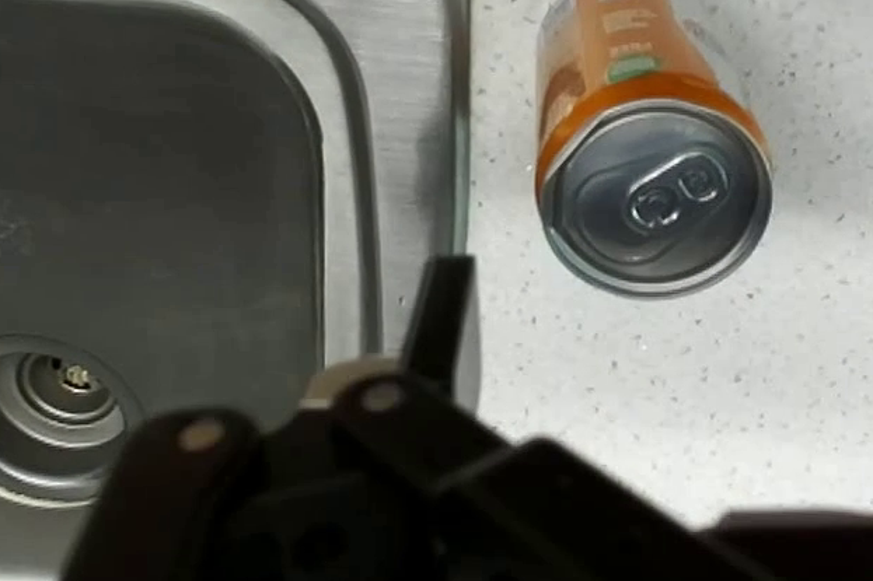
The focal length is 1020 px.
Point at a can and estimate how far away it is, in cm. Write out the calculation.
Position in the image: (653, 182)
Edge pixels: (540, 131), (761, 131)
Span in the image = 761 - 540 = 221 px
Real span ≈ 5.2 cm
Distance = focal length · real span / span in the image = 1020 · 5.2 / 221 = 24.0 cm
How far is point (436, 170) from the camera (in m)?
0.35
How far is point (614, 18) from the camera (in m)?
0.27
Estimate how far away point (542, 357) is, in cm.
38.9
